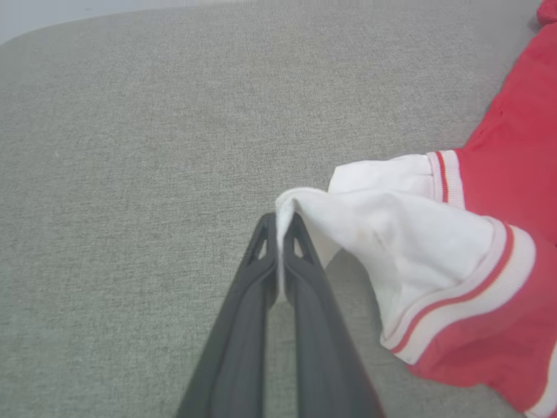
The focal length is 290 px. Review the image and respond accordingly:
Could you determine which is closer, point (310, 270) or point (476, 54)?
point (310, 270)

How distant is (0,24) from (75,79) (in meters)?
0.513

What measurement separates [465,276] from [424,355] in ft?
0.141

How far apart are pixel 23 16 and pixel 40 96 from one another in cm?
47.5

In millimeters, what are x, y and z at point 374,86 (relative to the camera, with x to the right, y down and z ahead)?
(76, -97, 217)

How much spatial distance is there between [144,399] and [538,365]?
18.1 cm

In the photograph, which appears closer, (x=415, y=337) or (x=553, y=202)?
(x=415, y=337)

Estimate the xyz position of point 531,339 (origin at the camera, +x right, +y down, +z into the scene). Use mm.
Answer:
(118, 62, 123)

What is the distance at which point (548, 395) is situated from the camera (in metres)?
0.115

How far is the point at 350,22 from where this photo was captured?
0.914ft

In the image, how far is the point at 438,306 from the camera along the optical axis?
11.8cm

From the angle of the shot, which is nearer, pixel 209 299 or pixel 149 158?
pixel 209 299

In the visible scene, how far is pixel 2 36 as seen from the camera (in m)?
0.552

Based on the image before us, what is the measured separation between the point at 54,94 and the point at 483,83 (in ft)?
1.186

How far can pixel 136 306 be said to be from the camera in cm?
14.9

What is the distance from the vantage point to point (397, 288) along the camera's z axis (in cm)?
12.5

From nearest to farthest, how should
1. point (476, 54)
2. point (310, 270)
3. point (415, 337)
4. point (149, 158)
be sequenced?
1. point (310, 270)
2. point (415, 337)
3. point (149, 158)
4. point (476, 54)

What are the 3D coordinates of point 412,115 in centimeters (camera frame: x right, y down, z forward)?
(9.8, -6.9, 19.8)

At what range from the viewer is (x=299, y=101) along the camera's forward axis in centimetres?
21.4

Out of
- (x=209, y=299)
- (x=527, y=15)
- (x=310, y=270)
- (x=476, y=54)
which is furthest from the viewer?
(x=527, y=15)

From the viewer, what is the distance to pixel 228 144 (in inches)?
7.72

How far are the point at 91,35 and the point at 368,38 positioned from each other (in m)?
0.298

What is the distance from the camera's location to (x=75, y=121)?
22.3 cm
